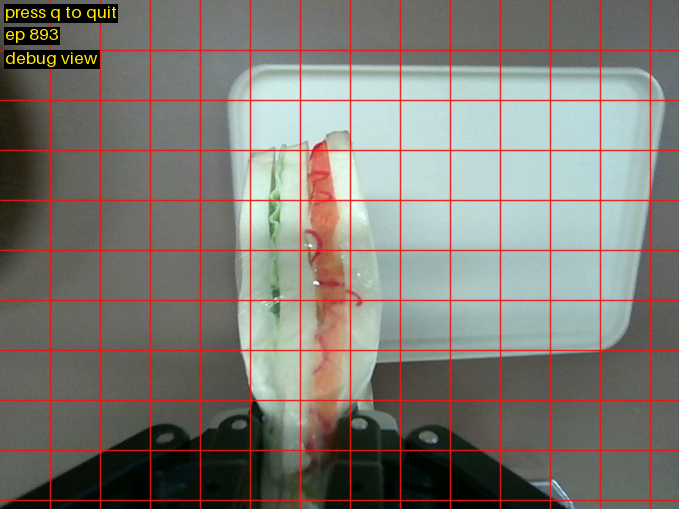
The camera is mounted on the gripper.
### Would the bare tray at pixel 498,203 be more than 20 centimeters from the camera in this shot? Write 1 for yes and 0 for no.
1

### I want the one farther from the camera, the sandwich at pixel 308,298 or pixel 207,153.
Pixel 207,153

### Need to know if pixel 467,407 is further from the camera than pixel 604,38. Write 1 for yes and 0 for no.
1

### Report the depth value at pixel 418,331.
About 40.3 centimeters

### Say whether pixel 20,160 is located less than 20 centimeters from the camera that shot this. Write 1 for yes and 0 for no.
0

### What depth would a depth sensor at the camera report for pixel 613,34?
About 35.6 centimeters

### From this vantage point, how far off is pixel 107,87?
About 33.4 centimeters

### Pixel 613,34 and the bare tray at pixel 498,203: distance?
About 17.2 centimeters

